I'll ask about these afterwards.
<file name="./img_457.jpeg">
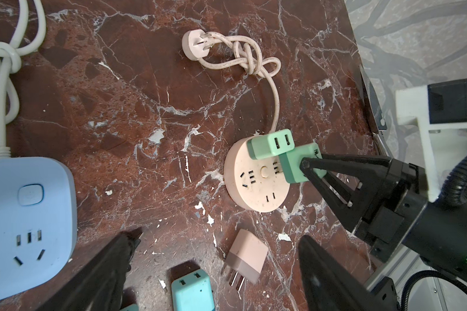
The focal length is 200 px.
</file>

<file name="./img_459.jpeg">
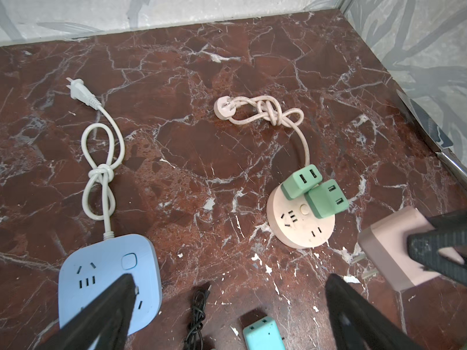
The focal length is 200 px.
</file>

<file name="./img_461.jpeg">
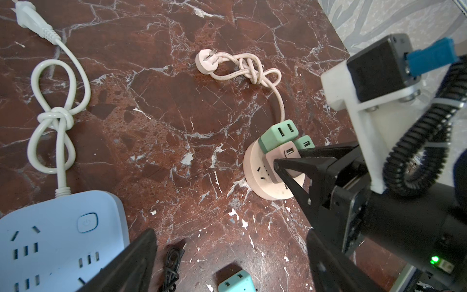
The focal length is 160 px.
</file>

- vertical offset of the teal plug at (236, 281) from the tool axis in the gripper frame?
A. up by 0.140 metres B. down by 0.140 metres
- B
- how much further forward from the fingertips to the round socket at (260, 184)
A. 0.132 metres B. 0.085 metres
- A
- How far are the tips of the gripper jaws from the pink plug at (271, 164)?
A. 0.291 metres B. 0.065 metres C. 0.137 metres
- C
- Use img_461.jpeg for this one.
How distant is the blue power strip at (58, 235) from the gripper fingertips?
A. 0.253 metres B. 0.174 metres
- B
